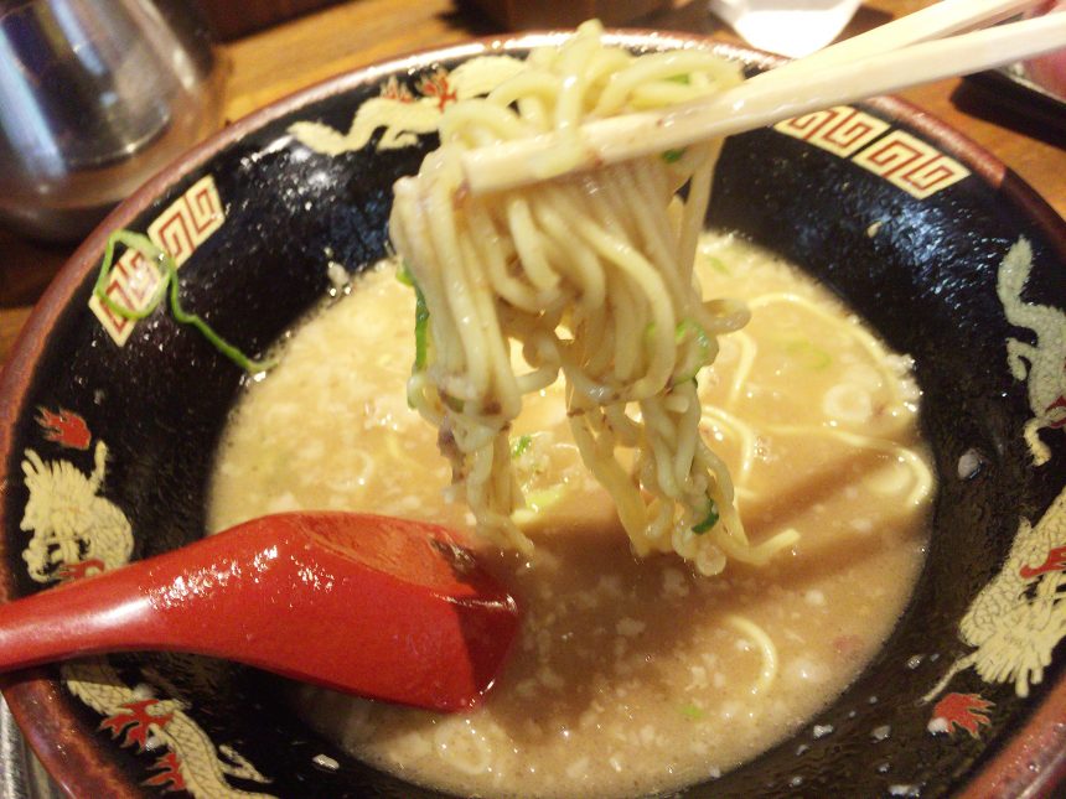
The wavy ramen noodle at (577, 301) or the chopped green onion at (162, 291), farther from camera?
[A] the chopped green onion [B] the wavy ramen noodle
[A]
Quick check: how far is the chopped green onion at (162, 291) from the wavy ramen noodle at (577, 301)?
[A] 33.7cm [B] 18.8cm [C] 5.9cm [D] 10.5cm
[D]
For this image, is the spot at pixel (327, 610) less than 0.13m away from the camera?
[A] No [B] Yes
[A]
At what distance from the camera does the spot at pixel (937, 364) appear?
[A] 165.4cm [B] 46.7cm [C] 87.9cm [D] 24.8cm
[D]
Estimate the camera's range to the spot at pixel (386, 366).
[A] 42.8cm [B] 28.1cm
[B]
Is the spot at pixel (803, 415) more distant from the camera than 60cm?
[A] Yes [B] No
[B]
